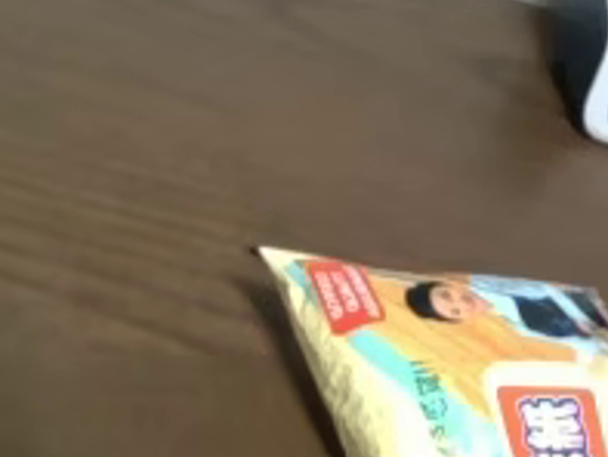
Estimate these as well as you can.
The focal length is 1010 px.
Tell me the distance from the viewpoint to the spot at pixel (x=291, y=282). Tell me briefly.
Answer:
294 mm.
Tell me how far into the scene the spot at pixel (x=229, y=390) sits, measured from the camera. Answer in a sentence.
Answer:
The spot at pixel (x=229, y=390) sits about 308 mm away.
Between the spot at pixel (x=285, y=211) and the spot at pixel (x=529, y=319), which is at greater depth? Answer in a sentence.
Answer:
I think the spot at pixel (x=285, y=211).
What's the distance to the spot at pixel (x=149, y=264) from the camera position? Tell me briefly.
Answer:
342 mm, roughly.
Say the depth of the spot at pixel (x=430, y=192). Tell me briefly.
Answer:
423 mm, roughly.
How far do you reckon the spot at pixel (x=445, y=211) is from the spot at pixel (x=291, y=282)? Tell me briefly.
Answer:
137 mm
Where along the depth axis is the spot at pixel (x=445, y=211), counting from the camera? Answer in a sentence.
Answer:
It's 414 mm away.
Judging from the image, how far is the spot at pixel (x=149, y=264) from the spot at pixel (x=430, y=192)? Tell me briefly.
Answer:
About 134 mm.
